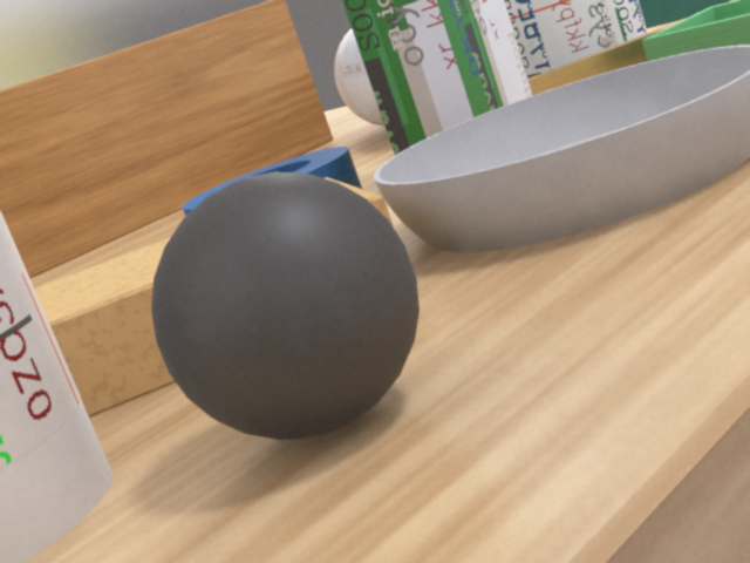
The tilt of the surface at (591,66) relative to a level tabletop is 89 degrees.
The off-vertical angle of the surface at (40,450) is 1 degree.
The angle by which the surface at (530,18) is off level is 90 degrees.
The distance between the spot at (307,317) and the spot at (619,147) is 0.10 m.
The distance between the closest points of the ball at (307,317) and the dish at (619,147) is 0.06 m.
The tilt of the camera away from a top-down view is 77 degrees.
